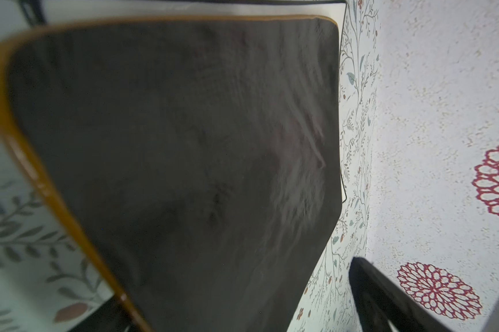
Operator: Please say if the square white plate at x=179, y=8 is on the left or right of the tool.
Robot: left
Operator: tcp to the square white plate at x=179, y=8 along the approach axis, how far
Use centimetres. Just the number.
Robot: 4.5
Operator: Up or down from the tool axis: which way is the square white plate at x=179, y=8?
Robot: up
